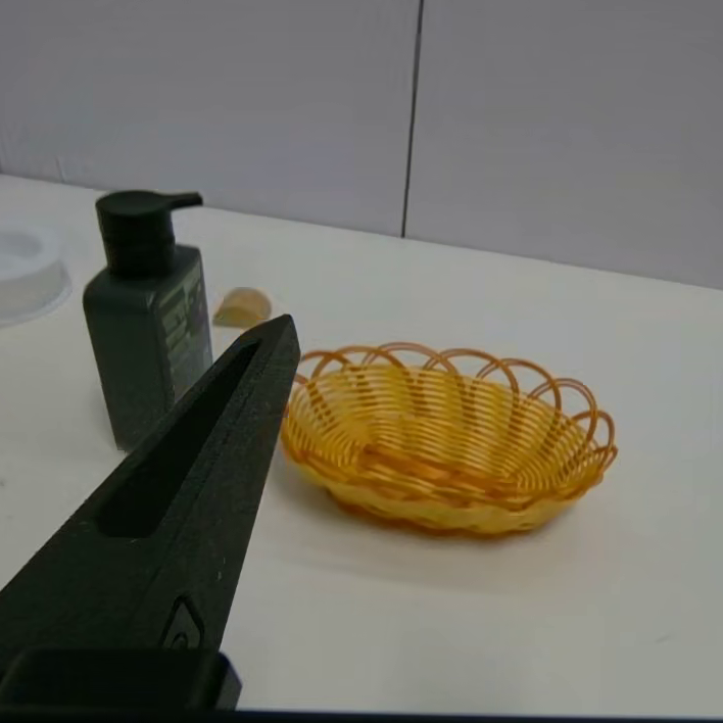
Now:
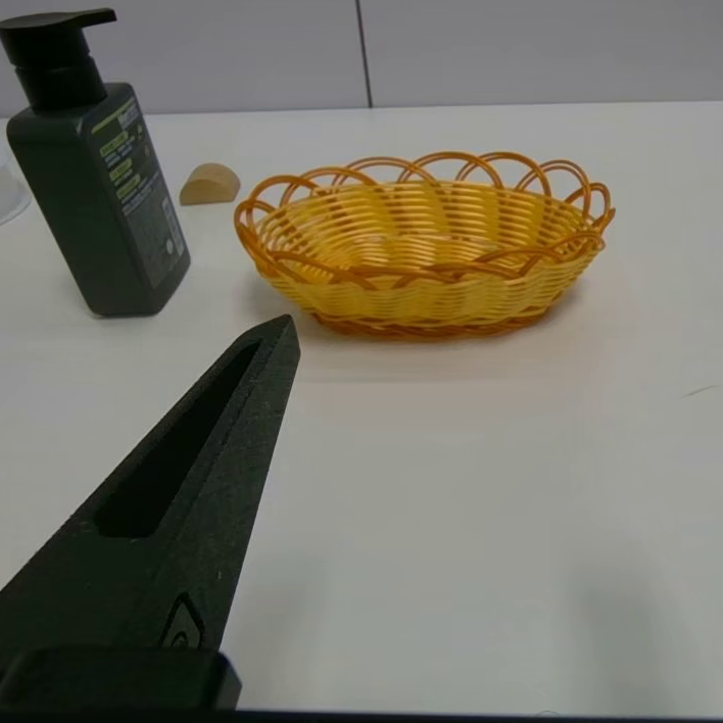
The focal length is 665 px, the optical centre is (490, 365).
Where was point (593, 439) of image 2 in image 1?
[565, 678]
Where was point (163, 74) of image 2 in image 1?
[216, 173]
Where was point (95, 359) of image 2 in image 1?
hidden
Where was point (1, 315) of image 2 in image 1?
[28, 426]
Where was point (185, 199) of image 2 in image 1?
[218, 321]
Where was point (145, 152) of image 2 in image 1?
[198, 309]
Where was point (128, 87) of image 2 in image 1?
[195, 250]
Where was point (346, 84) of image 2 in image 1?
[385, 213]
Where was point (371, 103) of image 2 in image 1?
[403, 232]
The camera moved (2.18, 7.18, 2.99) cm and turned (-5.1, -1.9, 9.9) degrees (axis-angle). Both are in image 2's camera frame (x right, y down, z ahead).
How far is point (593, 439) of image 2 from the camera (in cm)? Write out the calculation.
In image 1: (565, 678)
Lens distortion: small
Without the rotation = (565, 678) rotated by (5.1, 1.9, -9.9) degrees = (630, 592)
Shift in y = 592 - 439 = 153 px
Pixels from centre = 592 - 365 = 227 px
Depth = (focal length * move down - pixels from centre * move ahead) / shift = (665 * 7.18 - 227 * 2.99) / 153 = (4774.7 - 678.73) / 153 = 4095.97 / 153 = 26.8 cm
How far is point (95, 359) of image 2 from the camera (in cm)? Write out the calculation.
In image 1: hidden, so can't triangulate
Estimated depth: about 31.9 cm
